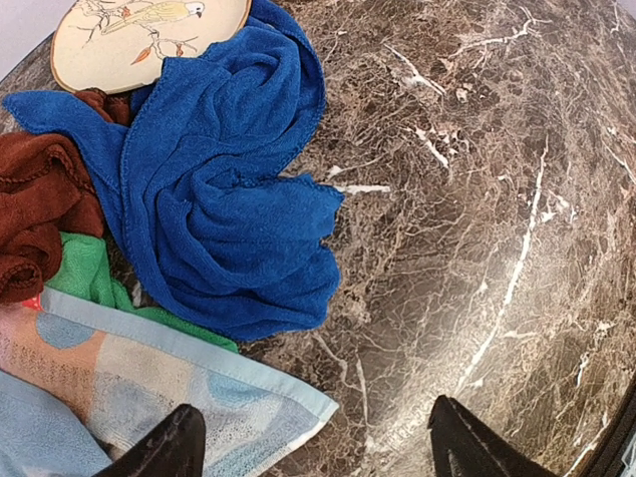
the spot at column 260, row 144 or the spot at column 229, row 449 in front	the spot at column 229, row 449
nearer of the spot at column 286, row 14 and the spot at column 208, row 287	the spot at column 208, row 287
distance camera to the spot at column 336, row 427	205 mm
